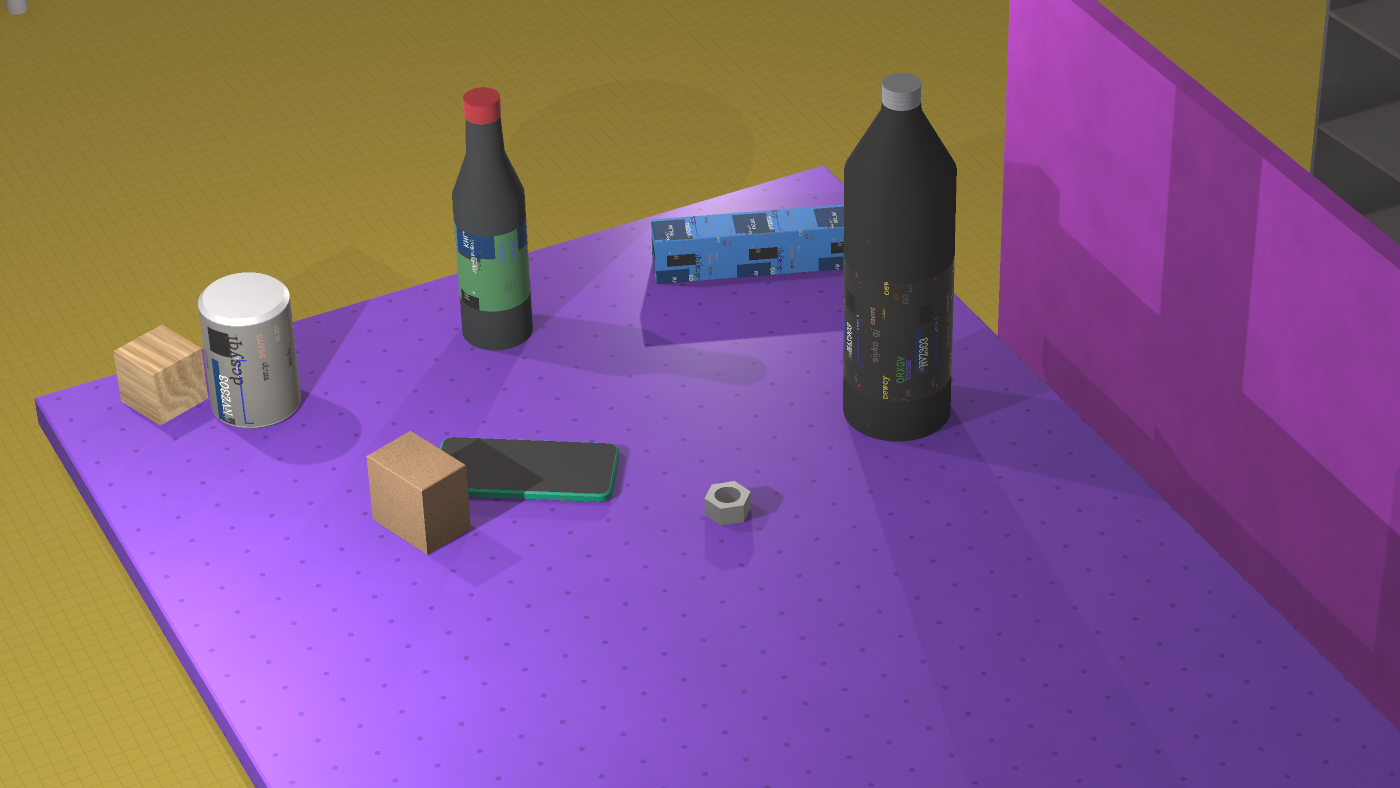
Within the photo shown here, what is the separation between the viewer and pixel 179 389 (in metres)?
2.816

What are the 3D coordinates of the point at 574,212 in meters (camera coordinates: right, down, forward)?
(-0.153, -0.221, 4.177)

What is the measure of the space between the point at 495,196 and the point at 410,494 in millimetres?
293

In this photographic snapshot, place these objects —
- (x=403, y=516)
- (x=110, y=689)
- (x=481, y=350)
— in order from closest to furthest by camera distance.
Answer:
(x=403, y=516) < (x=481, y=350) < (x=110, y=689)

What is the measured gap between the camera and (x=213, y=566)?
266.6 centimetres

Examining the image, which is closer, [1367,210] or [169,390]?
[169,390]

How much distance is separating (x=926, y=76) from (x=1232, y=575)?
1873 millimetres

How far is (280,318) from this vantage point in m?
2.761

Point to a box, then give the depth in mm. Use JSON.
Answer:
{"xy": [419, 492], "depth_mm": 2637}

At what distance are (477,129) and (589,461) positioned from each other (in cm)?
28.6

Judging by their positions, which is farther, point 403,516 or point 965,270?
point 965,270

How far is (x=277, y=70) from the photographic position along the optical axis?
4465mm

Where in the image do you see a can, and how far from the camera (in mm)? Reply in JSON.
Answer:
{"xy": [249, 350], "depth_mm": 2759}

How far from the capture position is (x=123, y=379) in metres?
2.825

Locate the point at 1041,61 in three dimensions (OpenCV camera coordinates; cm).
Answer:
(30.9, -30.1, 310.8)

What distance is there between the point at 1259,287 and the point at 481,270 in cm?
65.1

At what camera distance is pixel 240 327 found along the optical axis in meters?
2.745

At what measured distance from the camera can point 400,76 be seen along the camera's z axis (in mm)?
4446

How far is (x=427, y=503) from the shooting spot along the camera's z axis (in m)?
2.644
